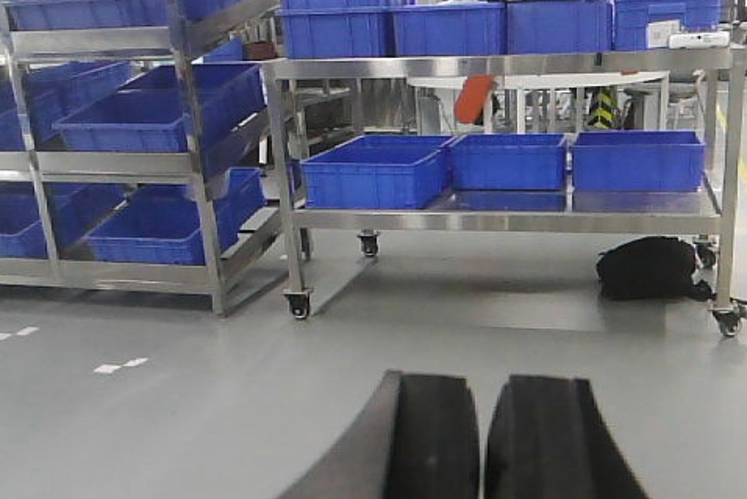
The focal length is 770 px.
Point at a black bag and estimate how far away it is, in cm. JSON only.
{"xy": [654, 269], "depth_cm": 255.8}
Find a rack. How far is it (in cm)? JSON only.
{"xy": [180, 39], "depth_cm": 233.1}
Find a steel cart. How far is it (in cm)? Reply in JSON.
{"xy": [511, 69], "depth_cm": 223.5}
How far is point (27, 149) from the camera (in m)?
2.537
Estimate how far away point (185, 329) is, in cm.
247.5
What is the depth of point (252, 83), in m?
2.866
